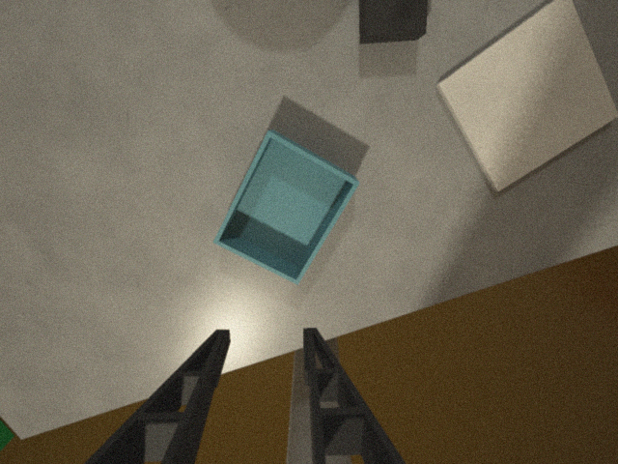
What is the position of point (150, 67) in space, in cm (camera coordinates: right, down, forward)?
(-11.3, -11.7, 23.7)

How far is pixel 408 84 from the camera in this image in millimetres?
239

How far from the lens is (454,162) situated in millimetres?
256

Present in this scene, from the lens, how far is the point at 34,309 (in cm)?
30.1

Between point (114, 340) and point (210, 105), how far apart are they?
23.2cm

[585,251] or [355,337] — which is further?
[355,337]

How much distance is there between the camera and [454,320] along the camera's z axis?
138.7cm

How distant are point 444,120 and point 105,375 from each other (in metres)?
0.379

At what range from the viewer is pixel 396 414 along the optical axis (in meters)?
1.552

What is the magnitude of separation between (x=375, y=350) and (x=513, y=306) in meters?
0.591

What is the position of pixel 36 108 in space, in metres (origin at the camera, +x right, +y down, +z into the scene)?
(-0.201, -0.091, 0.246)

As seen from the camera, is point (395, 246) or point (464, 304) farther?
point (464, 304)

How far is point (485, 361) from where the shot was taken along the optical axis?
1.451 m

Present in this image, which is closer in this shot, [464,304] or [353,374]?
[464,304]

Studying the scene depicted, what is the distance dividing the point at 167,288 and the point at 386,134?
224mm

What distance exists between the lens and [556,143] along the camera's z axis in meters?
0.245

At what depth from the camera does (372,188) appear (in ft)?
0.864
